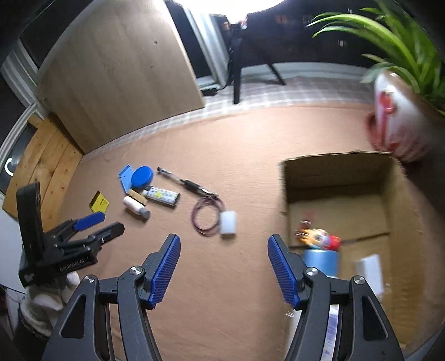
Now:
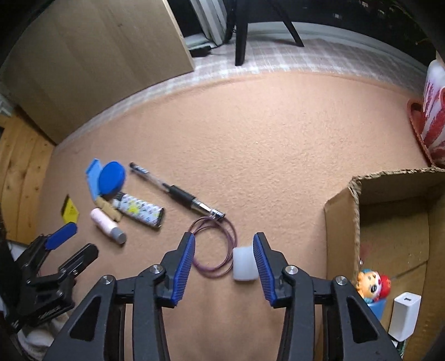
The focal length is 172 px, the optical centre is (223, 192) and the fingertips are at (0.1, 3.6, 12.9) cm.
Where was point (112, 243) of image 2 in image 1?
[137, 220]
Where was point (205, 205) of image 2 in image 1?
[206, 190]
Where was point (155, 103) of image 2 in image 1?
[176, 129]
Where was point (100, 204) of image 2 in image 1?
[132, 194]
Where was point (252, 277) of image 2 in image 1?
[232, 231]
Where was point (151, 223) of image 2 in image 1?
[170, 202]
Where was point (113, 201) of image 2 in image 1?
[143, 191]
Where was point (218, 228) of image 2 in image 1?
[213, 204]
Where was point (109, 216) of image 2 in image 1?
[139, 201]
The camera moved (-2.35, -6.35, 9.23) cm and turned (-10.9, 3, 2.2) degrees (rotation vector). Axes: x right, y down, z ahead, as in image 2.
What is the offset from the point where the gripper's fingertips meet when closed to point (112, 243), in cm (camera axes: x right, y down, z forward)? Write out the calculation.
Same point in image 1: (137, 220)
Lens distortion: too large to triangulate
Depth ≈ 18.8 cm
Right of the camera ≈ -14.8 cm
Down from the camera ≈ 6.9 cm
From the fingertips = (right, down, depth) - fingertips = (-14.8, 6.9, 18.8) - (0.1, 3.6, 12.9) = (-14.9, 3.3, 5.9) cm
Would the fingertips close on that exact spot? no
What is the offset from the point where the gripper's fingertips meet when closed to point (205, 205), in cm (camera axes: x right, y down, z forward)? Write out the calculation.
Same point in image 1: (206, 190)
Lens distortion: small
Corrected for the turn = (206, 190) rotated by (10.9, -3, -2.2) degrees = (196, 158)
Disparity in y = 158 - 205 = -47 px
Pixels from centre = 158 - 192 = -34 px
Depth = (focal length * move down - pixels from centre * move ahead) / disparity = (172 * (-6.35) - (-34) * 9.23) / (-47) = (-1092.2 - (-313.82)) / (-47) = -778.38 / (-47) = 16.6 cm
Right of the camera = (x - centre x) * depth / focal length = (205 - 223) * 16.6 / 172 = -1.7 cm
Down from the camera = (y - centre y) * depth / focal length = (205 - 192) * 16.6 / 172 = 1.3 cm
From the fingertips = (right, down, depth) - fingertips = (-1.7, 1.3, 16.6) - (0.1, 3.6, 12.9) = (-1.8, -2.3, 3.7) cm
Would the fingertips close on that exact spot? no
